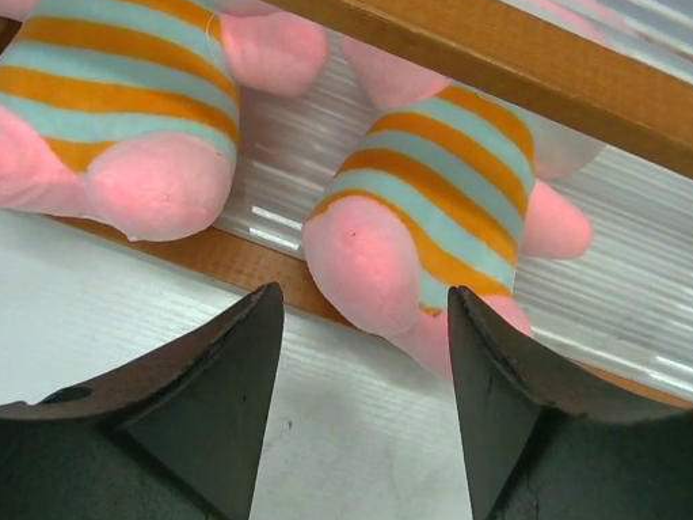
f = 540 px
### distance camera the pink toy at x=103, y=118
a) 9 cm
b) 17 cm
b)

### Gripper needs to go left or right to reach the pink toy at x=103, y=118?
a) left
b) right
a)

